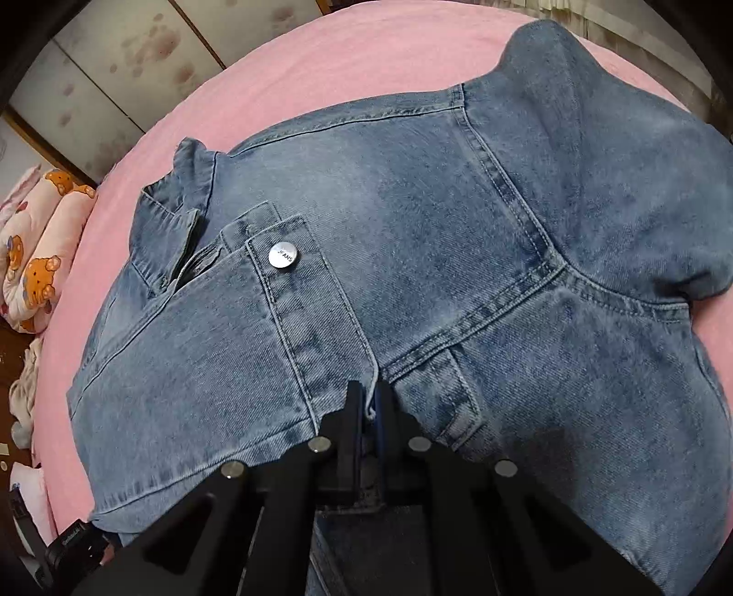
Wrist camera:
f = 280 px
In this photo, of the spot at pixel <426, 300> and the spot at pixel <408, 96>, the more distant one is the spot at pixel <408, 96>.
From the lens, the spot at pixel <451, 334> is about 10.5 centimetres away.
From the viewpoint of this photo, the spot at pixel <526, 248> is 10.8 centimetres away.
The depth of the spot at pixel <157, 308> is 15.0 centimetres.
